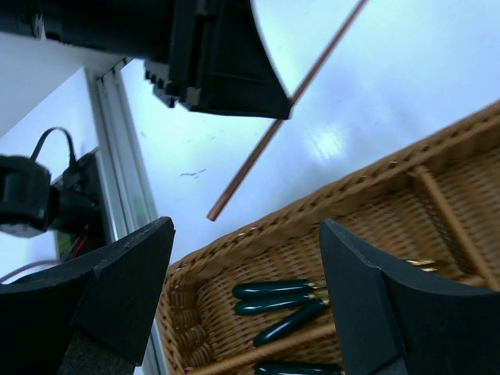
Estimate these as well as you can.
### Distance the end effector must still advance to draw even with the thin reddish-brown chopstick? [millimetres]
I'd say 94 mm.

### Distance the end effector must still advance to draw even with the wicker tray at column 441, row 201? [millimetres]
I'd say 53 mm.

### In this picture, the wicker tray is left of the gripper or right?
Should be right.

### Hey, is the hand aimed at the thin reddish-brown chopstick to within about 40 mm? Return a boolean.
false

